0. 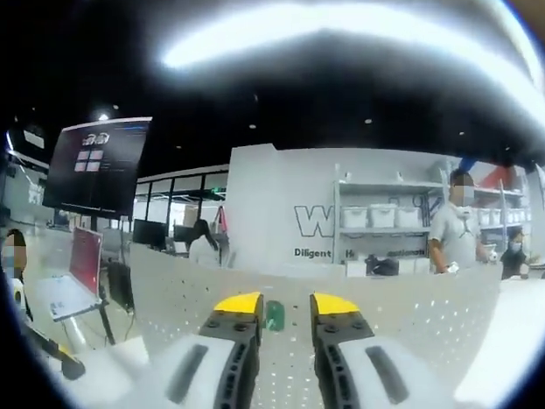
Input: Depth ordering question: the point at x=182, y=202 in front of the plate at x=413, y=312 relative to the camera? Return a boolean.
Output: false
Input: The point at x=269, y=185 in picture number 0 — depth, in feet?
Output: 9.2 feet
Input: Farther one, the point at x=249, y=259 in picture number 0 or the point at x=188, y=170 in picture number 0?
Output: the point at x=188, y=170 in picture number 0
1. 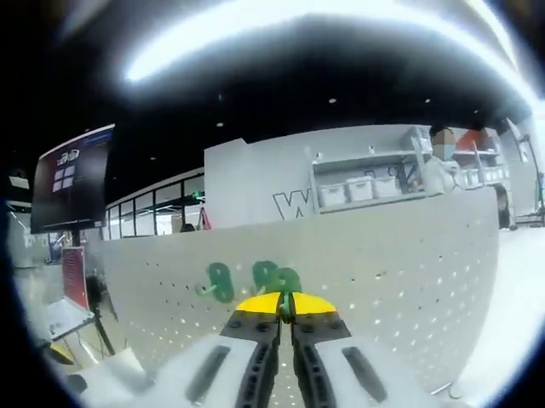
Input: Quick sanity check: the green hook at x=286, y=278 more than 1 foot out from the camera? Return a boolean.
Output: false
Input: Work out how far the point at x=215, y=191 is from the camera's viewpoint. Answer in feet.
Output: 9.1 feet
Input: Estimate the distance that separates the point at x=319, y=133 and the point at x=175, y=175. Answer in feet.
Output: 10.8 feet
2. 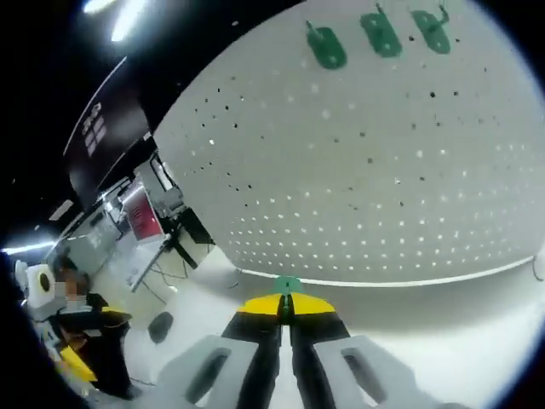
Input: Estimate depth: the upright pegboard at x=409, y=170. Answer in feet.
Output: 0.4 feet
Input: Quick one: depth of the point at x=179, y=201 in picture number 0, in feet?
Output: 14.1 feet
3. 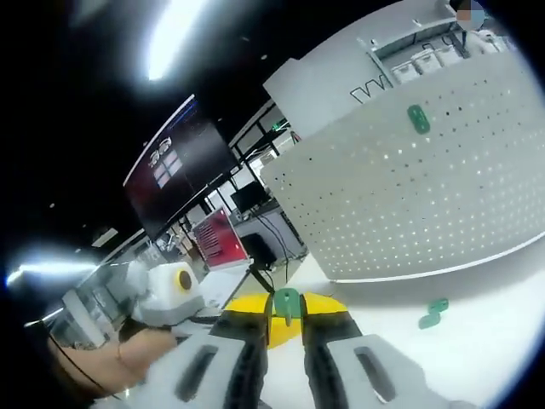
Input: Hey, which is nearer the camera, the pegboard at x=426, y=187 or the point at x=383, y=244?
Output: the pegboard at x=426, y=187
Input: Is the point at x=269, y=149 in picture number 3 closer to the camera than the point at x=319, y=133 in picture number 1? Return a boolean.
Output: false
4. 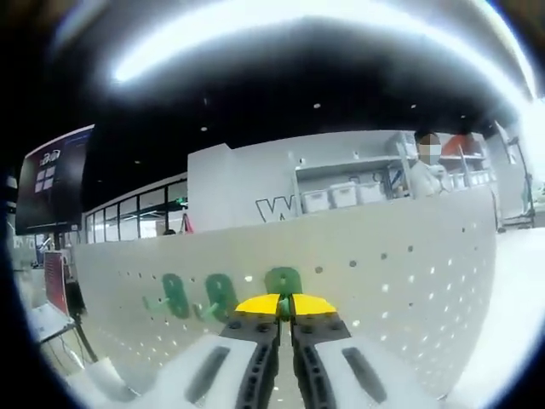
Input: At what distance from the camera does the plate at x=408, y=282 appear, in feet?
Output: 0.5 feet
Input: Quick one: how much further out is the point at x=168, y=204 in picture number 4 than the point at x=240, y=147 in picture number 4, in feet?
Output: 2.2 feet
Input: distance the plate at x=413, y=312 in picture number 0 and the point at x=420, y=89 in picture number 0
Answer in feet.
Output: 8.0 feet
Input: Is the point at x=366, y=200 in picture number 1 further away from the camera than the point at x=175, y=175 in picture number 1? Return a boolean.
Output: false
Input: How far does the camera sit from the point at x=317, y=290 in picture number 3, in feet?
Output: 1.6 feet
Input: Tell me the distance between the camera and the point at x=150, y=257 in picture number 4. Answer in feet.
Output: 0.4 feet
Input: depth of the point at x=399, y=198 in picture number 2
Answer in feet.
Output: 0.5 feet
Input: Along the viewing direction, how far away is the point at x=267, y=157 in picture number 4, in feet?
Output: 9.1 feet
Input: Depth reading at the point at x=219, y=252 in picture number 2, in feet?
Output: 1.8 feet
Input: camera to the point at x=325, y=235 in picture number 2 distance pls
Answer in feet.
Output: 0.8 feet
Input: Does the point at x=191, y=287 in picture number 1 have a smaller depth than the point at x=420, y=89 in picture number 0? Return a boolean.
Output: true
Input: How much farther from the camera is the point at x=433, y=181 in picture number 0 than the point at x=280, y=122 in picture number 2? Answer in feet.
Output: 6.2 feet
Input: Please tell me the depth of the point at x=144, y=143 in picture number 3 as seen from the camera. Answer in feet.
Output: 6.9 feet
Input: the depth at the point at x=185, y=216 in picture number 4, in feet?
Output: 7.9 feet
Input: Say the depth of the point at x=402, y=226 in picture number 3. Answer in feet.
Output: 0.9 feet
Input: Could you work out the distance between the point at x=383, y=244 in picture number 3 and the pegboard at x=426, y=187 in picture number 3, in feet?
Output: 0.5 feet
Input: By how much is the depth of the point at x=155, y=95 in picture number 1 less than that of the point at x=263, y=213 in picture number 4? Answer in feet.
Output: 4.1 feet
